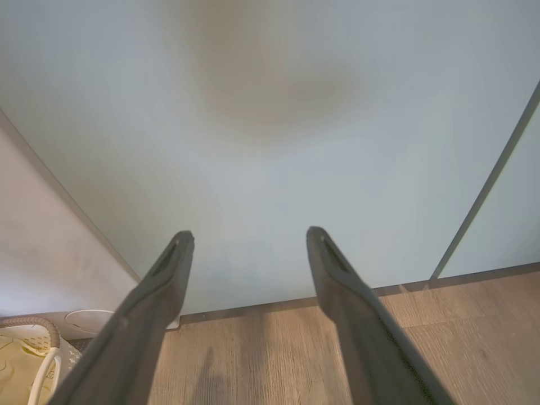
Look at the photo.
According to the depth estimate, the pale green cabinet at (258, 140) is 219 mm from the camera.
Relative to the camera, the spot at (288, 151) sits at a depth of 231 mm.
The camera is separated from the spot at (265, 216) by 286 mm.
